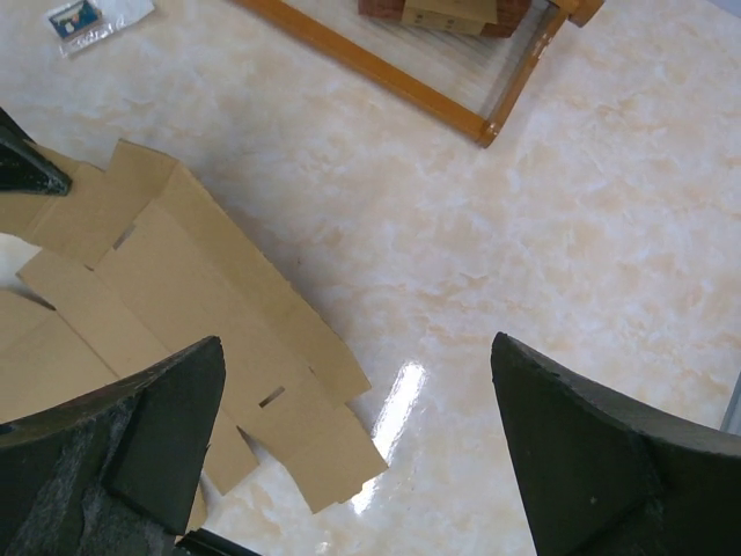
Does hugging the right side of the frame give more or less clearance from the cardboard at column 145, row 271 than hugging the left side? Answer: more
Does moving the cardboard at column 145, row 271 to the image centre require increasing its x-coordinate? Answer: yes
